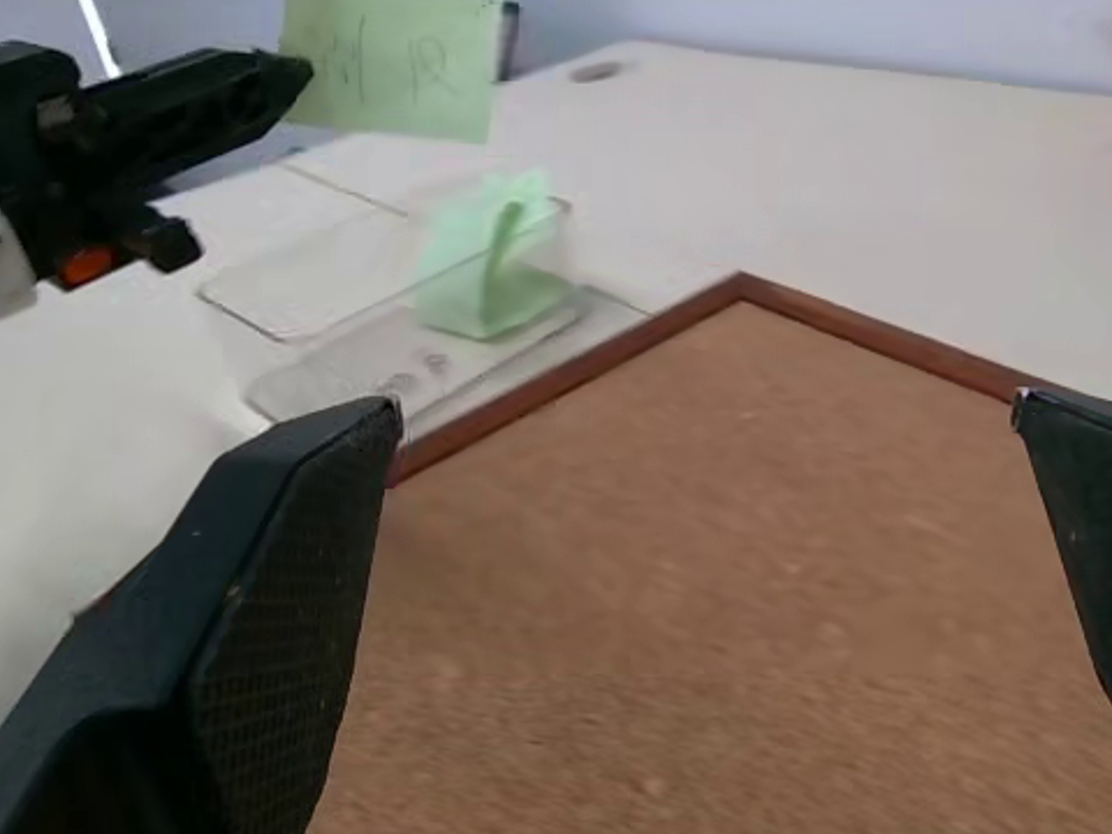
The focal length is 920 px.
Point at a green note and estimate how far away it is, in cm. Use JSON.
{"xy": [401, 52], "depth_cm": 29.9}
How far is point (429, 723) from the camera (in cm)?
22.8
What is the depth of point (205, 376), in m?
0.43
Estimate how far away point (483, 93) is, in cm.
30.4
